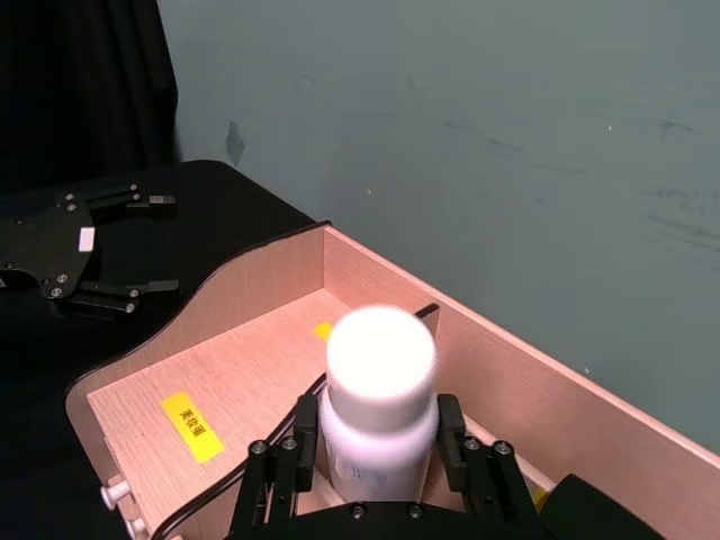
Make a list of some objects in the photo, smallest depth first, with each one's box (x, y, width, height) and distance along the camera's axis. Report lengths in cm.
- wooden storage box: [66, 225, 654, 315]; 28.9 cm
- black curtain: [0, 0, 177, 194]; 80.4 cm

